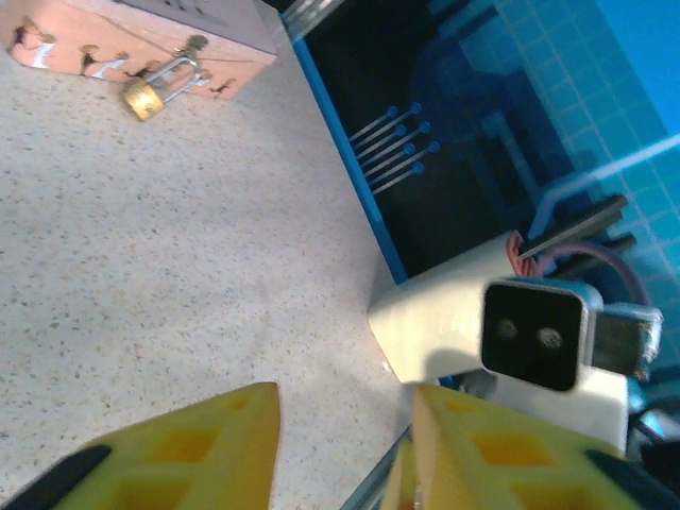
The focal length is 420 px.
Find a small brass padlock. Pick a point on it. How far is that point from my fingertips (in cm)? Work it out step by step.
Where the fingertips would meet: pixel (345, 406), depth: about 9.3 cm
Small brass padlock: pixel (147, 95), depth: about 36.9 cm
Ahead = object depth - fingertip depth = 36.9 - 9.3 = 27.6 cm
Right of the fingertips: about -17.5 cm
Down from the fingertips: about -17.8 cm
Straight-line distance = sqrt(ahead^2 + right^2 + down^2) = sqrt(27.6^2 + (-17.5)^2 + (-17.8)^2) = 37.2 cm
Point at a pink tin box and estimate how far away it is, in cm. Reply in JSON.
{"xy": [104, 39], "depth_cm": 32.2}
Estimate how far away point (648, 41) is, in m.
0.522
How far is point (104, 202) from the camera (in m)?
0.320
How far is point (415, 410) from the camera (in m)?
0.090
